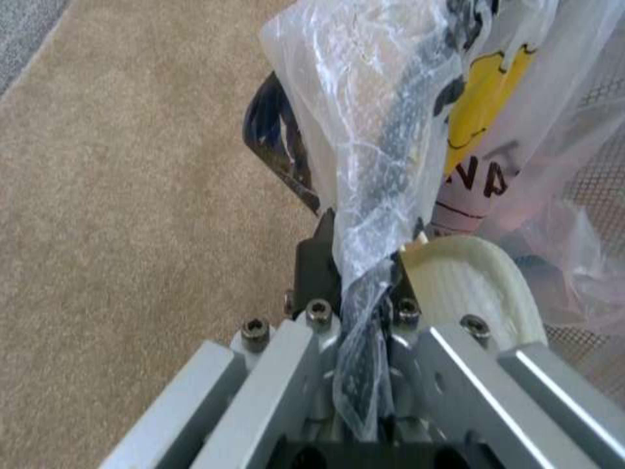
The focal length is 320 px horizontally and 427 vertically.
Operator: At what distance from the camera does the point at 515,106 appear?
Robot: 15.3 centimetres from the camera.
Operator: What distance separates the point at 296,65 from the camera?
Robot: Depth: 10.6 centimetres.
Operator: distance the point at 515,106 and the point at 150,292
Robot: It's about 37.8 centimetres.
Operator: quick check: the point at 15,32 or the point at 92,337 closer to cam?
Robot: It's the point at 92,337.
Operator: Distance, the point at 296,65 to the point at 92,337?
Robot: I get 35.2 centimetres.
